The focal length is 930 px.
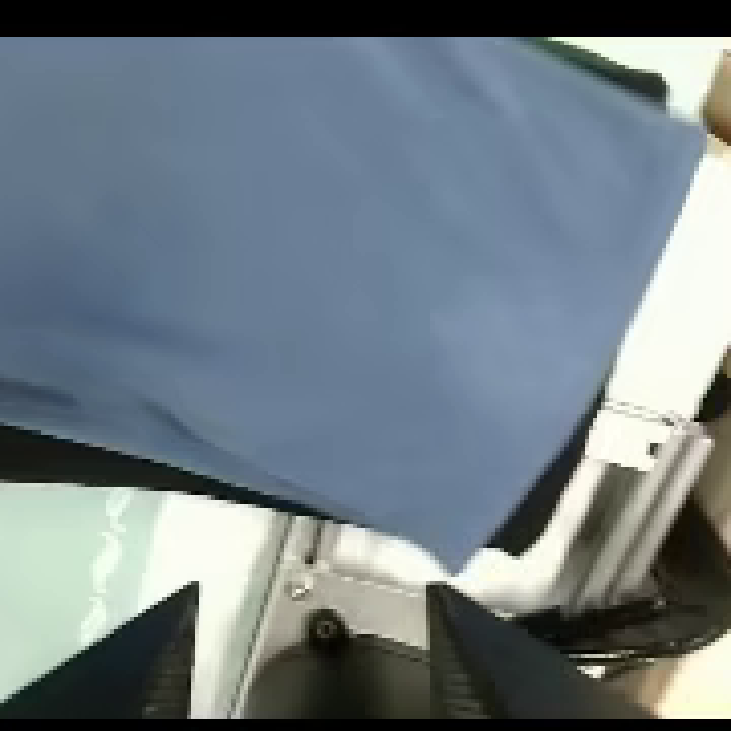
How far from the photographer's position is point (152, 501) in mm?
431

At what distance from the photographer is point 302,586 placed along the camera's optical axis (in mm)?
448

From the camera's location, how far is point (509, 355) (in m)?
0.39

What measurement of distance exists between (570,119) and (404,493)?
0.543 ft

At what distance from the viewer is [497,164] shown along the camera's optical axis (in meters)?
0.36

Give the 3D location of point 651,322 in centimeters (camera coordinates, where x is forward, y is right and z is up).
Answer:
(41.7, 12.4, 1.8)

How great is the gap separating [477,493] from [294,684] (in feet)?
0.43

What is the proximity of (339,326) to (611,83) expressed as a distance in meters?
0.14

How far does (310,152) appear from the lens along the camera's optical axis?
35.4 centimetres

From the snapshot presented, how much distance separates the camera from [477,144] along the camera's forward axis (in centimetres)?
36.1

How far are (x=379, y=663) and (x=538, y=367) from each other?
0.16 m

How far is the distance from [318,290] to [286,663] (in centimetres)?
19.7

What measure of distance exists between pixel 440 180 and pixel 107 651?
0.837ft

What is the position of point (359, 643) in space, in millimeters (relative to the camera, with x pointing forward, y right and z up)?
(453, -3, -138)

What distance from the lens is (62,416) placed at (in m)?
0.38

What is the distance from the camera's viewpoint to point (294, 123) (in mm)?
350

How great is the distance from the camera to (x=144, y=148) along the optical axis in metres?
0.35

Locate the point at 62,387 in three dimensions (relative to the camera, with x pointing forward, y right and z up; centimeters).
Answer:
(37.5, -12.4, -0.9)
